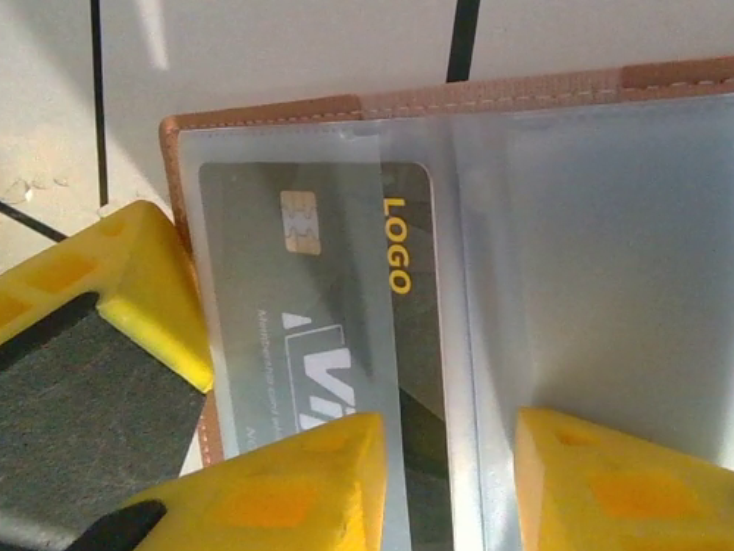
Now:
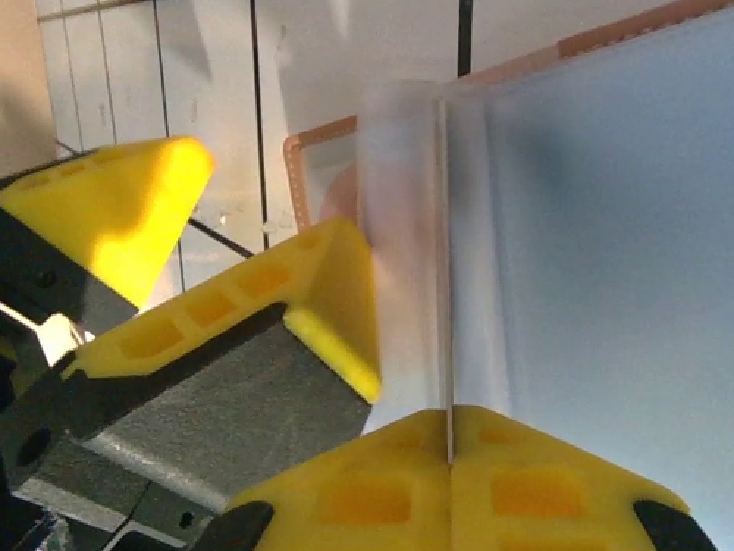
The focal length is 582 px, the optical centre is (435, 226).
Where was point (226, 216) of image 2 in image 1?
[36, 191]
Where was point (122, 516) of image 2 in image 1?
out of view
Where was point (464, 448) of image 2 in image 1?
on the gripper
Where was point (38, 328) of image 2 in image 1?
out of view
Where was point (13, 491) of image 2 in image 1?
out of view
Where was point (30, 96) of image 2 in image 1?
out of view
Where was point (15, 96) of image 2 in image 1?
out of view
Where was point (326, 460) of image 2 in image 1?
on the gripper
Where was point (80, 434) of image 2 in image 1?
out of view
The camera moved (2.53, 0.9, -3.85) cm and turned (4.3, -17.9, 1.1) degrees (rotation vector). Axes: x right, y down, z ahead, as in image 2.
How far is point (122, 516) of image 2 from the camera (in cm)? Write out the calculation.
In image 1: out of view, so can't triangulate
Estimated depth ≈ 9.7 cm
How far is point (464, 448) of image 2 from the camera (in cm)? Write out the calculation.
In image 1: it moves with the camera, so can't triangulate
Estimated depth ≈ 7.5 cm
